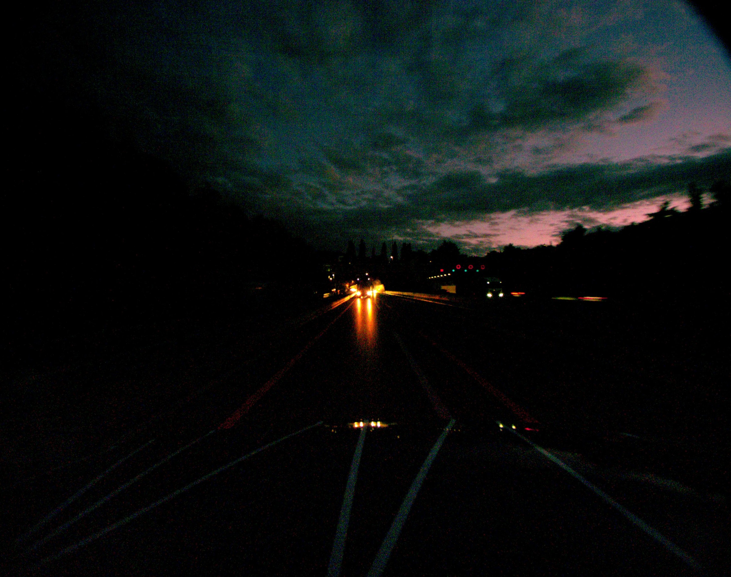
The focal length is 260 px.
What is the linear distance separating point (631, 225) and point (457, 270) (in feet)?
120

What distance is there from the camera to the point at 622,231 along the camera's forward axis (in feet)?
166

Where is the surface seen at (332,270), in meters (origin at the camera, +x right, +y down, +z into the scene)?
(-10.31, -6.06, 76.21)

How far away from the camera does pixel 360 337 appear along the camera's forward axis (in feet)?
28.7

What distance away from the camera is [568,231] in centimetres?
5837

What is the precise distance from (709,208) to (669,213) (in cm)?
828

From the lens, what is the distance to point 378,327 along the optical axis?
1097 cm

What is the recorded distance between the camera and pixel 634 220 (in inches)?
1908

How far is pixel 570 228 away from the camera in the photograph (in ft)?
188

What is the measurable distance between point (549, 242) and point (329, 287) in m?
58.3

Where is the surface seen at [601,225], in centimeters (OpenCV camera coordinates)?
(4692, -1326, 5143)

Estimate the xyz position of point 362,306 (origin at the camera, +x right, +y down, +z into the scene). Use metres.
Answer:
(-0.43, 1.39, 23.07)

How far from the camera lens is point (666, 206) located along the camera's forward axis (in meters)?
42.3

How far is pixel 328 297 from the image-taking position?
43710 millimetres

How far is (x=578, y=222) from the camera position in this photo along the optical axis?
56.8 meters
